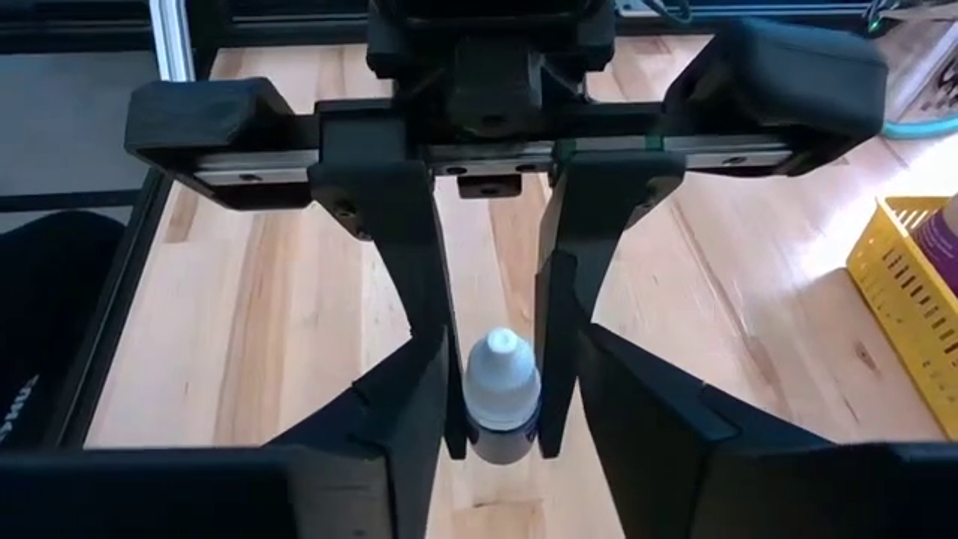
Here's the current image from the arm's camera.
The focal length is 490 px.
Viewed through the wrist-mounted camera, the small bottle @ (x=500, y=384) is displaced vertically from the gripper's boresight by 0.4 cm down.
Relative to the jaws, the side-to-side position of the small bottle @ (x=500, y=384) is 0.5 cm left.
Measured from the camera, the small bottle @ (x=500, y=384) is 10.4 cm away.
